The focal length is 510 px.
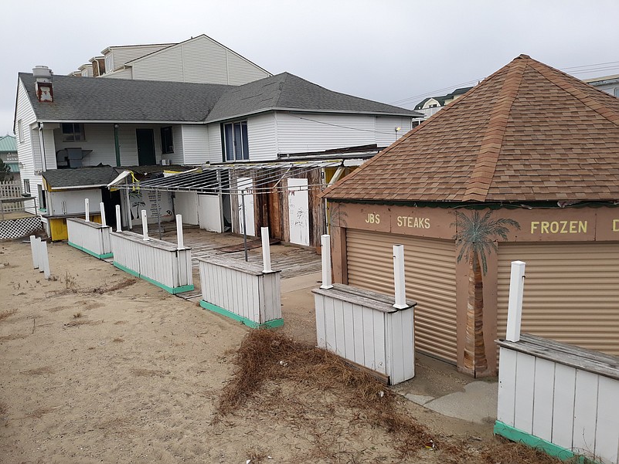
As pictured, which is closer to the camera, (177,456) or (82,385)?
(177,456)

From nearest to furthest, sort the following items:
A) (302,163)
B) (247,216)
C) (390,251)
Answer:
(390,251) < (302,163) < (247,216)

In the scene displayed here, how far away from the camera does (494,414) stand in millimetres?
6209

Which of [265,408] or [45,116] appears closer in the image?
[265,408]

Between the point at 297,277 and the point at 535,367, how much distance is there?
929cm

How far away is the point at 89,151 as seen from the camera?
84.3 ft

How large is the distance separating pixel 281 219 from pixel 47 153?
12566mm

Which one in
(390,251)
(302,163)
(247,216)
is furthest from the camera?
(247,216)

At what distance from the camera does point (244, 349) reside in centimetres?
823

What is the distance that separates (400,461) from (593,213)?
13.8ft

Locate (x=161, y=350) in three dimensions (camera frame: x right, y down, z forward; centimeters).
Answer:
(-261, 208, 892)

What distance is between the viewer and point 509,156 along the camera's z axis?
767 cm

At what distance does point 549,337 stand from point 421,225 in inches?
95.2

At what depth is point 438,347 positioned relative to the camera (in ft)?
26.4

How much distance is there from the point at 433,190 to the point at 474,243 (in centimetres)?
108

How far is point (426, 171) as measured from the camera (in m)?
8.38

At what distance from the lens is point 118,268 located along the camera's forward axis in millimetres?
16496

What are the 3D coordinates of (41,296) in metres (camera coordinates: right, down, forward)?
(-7.00, 1.69, 13.25)

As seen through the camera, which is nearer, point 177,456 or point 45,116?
point 177,456

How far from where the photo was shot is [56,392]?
7.35 meters

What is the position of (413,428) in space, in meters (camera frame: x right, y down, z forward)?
(1.20, 2.26, 5.83)

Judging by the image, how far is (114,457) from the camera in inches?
218

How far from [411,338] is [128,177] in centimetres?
1960
